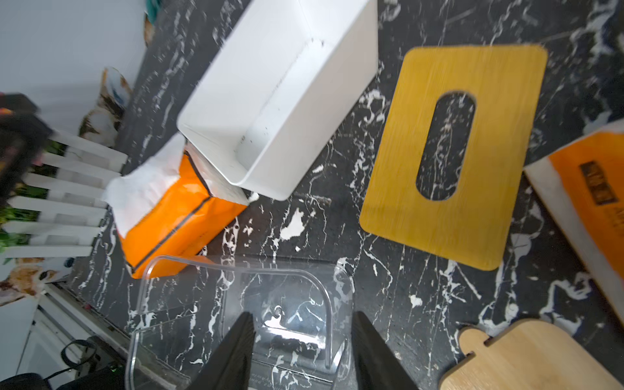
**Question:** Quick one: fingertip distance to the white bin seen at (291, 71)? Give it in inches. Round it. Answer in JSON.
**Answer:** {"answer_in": 13}

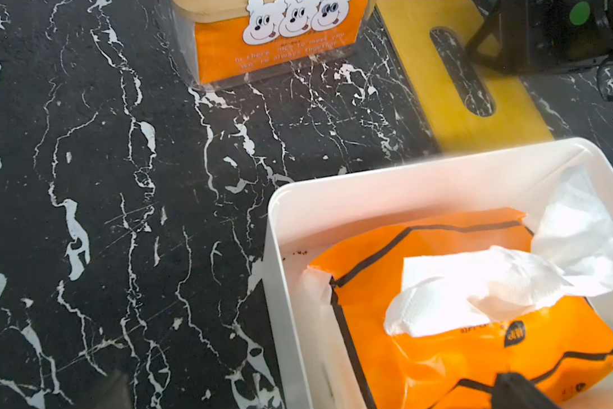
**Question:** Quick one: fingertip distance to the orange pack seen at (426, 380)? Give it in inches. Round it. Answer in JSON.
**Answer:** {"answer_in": 3}

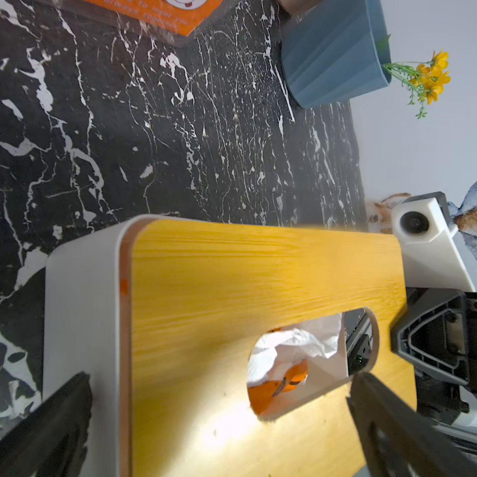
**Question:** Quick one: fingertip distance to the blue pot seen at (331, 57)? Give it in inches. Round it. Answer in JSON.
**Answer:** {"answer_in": 15}

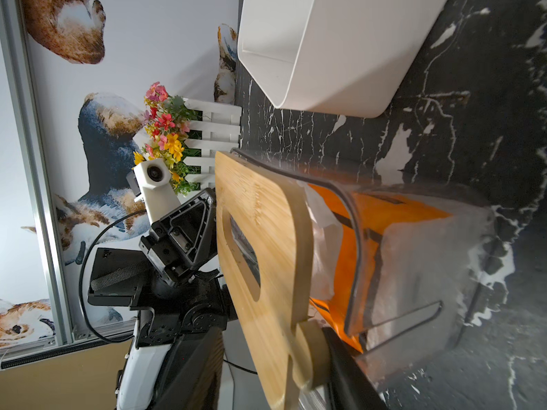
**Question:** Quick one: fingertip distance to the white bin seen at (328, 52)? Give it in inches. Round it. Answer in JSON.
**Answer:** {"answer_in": 6}

